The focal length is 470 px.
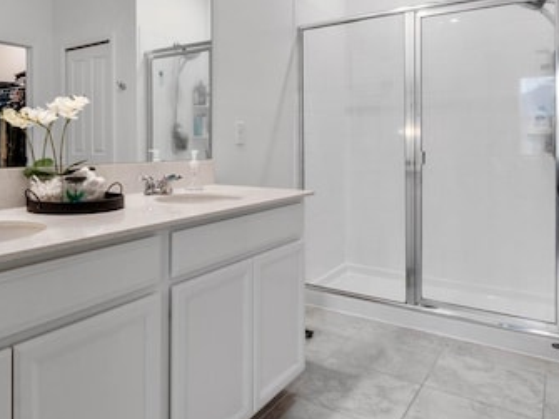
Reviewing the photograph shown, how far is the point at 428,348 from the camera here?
2.63 metres

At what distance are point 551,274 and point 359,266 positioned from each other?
1123 mm

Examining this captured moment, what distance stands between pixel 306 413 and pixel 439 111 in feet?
6.68

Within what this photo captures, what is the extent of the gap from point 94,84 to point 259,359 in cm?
114

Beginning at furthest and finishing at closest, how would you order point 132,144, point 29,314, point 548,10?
point 548,10
point 132,144
point 29,314

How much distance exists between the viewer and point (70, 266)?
38.3 inches

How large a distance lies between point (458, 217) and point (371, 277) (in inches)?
27.7

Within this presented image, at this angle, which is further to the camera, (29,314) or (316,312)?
(316,312)

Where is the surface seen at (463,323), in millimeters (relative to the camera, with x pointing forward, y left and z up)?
(2754, -935, -575)

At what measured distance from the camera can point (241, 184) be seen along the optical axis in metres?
2.52

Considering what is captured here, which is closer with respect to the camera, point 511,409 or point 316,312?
point 511,409

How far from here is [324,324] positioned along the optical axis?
287 centimetres

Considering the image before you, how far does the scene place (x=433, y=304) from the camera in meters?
2.94

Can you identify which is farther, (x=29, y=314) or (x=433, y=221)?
(x=433, y=221)

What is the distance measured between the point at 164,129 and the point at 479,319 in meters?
1.92

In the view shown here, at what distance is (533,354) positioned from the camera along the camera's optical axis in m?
2.59

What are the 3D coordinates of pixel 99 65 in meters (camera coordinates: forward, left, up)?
(1.60, 0.67, 0.53)

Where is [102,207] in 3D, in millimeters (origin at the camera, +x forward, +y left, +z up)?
(1391, 552, 6)

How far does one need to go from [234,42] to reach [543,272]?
7.48 feet

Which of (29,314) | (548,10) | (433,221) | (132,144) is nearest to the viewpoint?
(29,314)

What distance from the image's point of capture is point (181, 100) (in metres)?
2.08

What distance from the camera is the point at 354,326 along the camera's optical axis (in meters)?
2.87

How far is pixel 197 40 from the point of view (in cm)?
212
